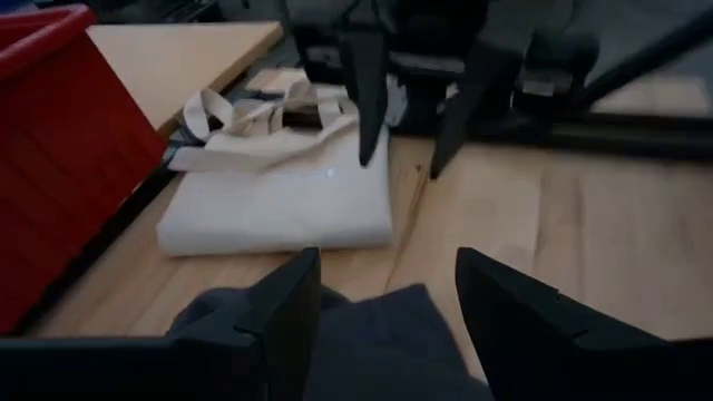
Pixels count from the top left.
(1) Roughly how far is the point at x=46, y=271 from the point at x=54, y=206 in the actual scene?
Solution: Somewhere around 2.9 inches.
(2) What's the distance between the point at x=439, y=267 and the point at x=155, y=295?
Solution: Straight line: 12.9 inches.
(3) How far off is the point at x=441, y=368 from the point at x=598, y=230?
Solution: My estimate is 9.0 inches.
